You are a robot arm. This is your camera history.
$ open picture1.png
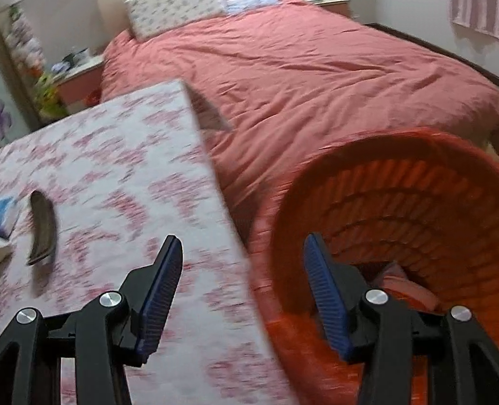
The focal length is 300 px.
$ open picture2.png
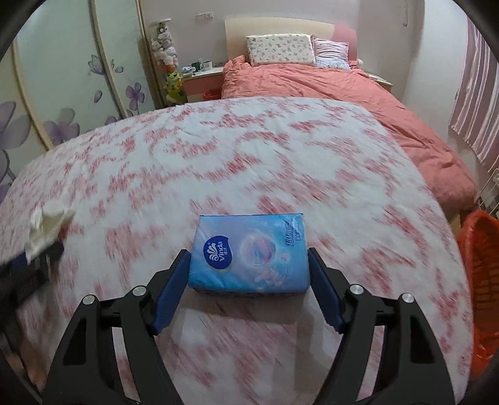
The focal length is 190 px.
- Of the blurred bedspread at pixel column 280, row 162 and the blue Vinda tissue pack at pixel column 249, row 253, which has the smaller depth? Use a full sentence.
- Checking the blurred bedspread at pixel column 280, row 162 against the blue Vinda tissue pack at pixel column 249, row 253, the one with less depth is the blue Vinda tissue pack.
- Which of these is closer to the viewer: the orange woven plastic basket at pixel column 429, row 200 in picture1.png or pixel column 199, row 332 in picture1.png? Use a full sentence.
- The nearer to the camera, of the orange woven plastic basket at pixel column 429, row 200 in picture1.png and pixel column 199, row 332 in picture1.png, is pixel column 199, row 332 in picture1.png.
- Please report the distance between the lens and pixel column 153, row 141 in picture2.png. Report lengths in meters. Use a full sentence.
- From the look of it, pixel column 153, row 141 in picture2.png is 0.241 meters from the camera.
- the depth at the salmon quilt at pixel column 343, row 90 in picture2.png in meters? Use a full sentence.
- The salmon quilt at pixel column 343, row 90 in picture2.png lies at roughly 1.090 meters from the camera.
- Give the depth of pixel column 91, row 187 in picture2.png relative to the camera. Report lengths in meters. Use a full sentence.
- The distance between the lens and pixel column 91, row 187 in picture2.png is 0.193 meters.
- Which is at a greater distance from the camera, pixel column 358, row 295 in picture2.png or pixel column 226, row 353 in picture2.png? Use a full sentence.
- When pixel column 358, row 295 in picture2.png and pixel column 226, row 353 in picture2.png are compared by camera distance, the farther is pixel column 226, row 353 in picture2.png.
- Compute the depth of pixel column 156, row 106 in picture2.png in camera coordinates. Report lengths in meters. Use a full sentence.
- Relative to the camera, pixel column 156, row 106 in picture2.png sits at a depth of 1.873 meters.
